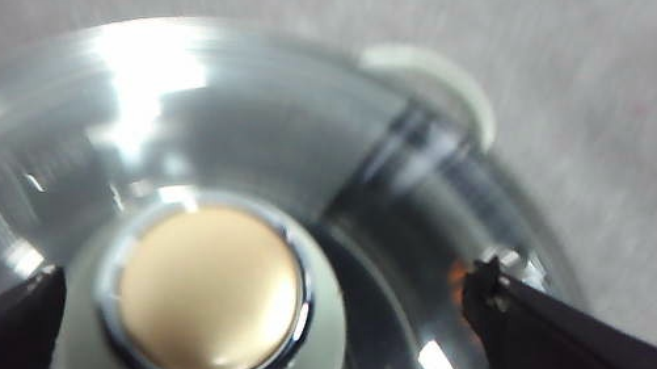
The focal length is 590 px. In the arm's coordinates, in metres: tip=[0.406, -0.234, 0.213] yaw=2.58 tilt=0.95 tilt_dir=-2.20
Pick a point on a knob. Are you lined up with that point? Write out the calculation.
Knob: at (209, 296)
Going straight down, the gripper lands at: (265, 292)
Error right in the picture ≈ -0.013 m
Error up in the picture ≈ -0.002 m
Picture right, in the arm's axes = (cos(yaw), sin(yaw)) = (cos(2.58), sin(2.58)) = (-0.846, 0.533)
Picture up, in the arm's axes = (-sin(yaw), cos(yaw)) = (-0.533, -0.846)
Move = error right × picture right + error up × picture up = -0.013 × (-0.846, 0.533) + (-0.002) × (-0.533, -0.846) = (0.012, -0.005) m
Goal = tip + move = (0.406, -0.234) + (0.012, -0.005) = (0.418, -0.239) m
Length of the move = √(0.012² + (-0.005)²) = 0.013 m
Lined up (within 0.02 m)? 0.013 < 0.02, so yes
